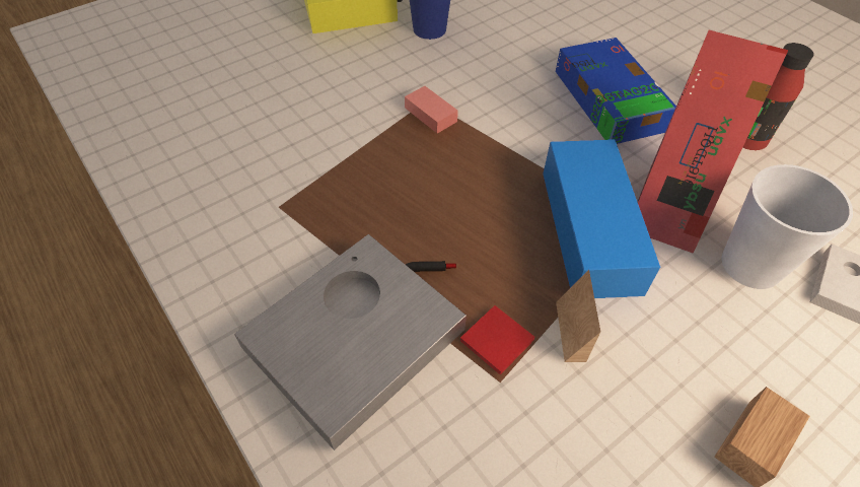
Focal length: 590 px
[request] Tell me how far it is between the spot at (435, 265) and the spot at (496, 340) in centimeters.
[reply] 9.9 centimeters.
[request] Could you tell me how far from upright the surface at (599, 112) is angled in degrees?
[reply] 0°.
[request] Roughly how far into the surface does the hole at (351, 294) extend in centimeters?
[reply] 1.2 centimeters.
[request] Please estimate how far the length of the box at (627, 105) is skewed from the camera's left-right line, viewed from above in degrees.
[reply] 72°.
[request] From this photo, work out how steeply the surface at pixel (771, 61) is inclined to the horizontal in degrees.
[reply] 59°.
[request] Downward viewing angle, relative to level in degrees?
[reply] 53°.
